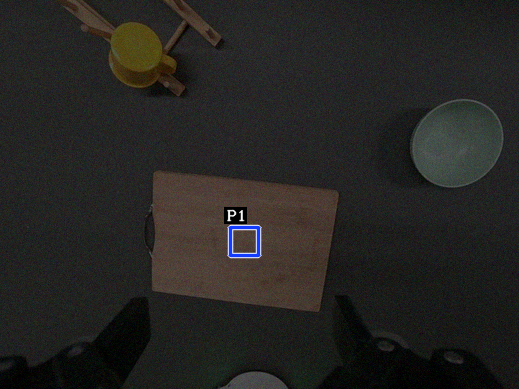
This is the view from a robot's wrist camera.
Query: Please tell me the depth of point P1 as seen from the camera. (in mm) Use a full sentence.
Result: Point P1 sits 579 mm from the camera.
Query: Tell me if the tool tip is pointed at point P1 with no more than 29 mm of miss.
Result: No.
